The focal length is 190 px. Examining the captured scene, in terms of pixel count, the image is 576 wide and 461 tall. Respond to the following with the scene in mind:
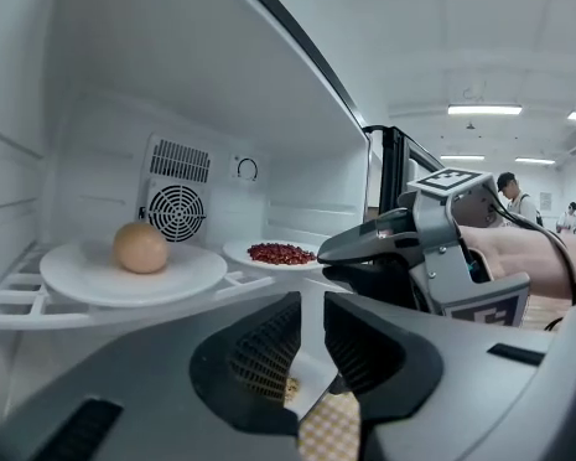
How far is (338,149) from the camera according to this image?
27.5 cm

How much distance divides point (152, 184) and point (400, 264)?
0.315 m

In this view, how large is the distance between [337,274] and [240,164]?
0.844ft

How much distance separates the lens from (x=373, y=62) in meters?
2.109

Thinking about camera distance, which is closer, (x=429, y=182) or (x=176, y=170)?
(x=429, y=182)

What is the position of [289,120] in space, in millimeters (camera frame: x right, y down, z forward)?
(-1, -142, 217)

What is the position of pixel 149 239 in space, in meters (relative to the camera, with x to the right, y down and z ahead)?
(-0.112, 0.011, 0.138)

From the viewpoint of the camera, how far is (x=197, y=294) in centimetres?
12.4

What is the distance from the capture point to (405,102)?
2.772 metres

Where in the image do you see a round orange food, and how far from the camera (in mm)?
(141,247), 132 mm

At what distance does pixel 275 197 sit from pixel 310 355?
0.314 m

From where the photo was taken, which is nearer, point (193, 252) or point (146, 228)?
point (146, 228)

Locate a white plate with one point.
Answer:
(98,280)

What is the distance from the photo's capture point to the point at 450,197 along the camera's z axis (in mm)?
114

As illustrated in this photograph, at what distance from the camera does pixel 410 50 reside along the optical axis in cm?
163.1

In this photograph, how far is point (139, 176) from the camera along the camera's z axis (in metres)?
0.211

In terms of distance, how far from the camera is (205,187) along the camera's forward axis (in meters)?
0.289

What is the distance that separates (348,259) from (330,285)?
0.136 meters

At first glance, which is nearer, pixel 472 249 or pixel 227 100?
pixel 472 249
